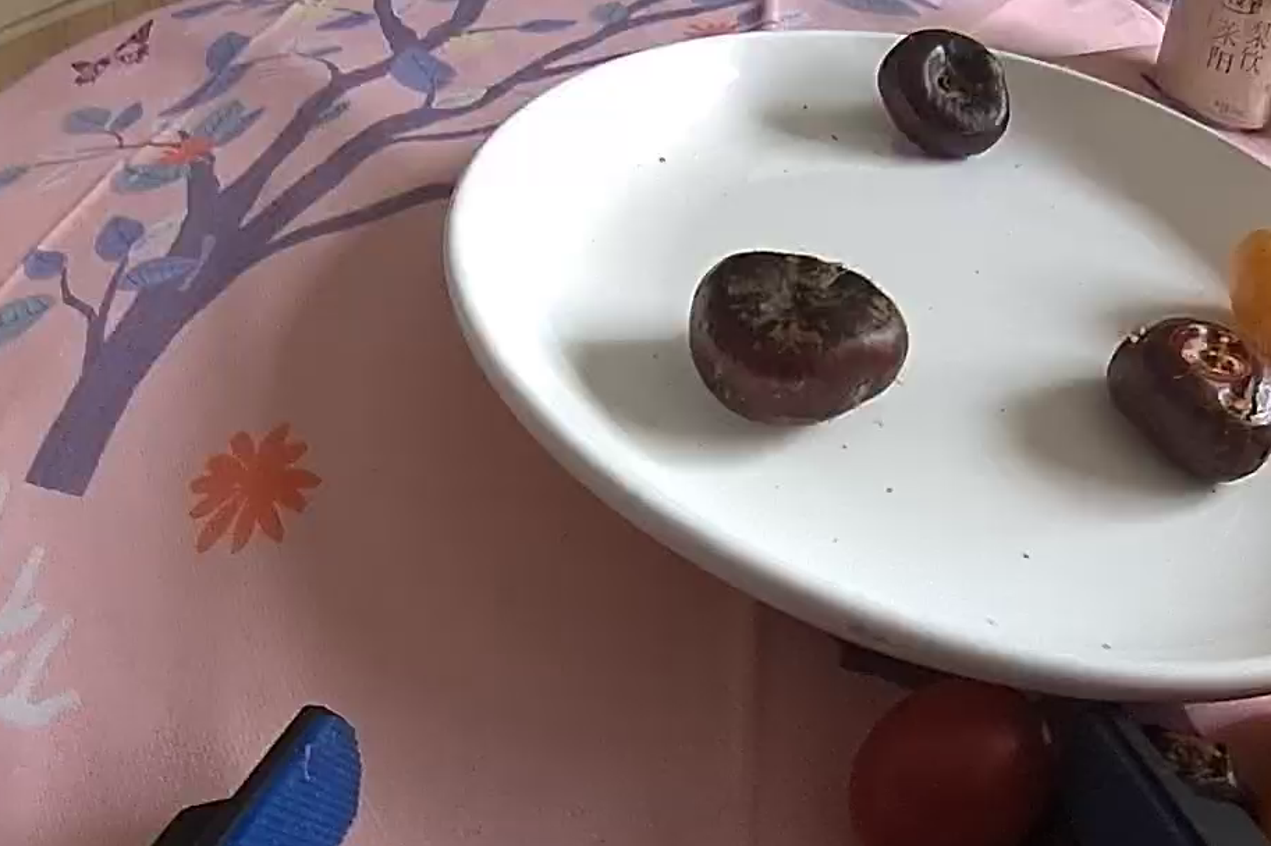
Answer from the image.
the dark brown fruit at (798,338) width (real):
42 mm
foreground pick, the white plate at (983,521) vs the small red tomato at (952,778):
The small red tomato
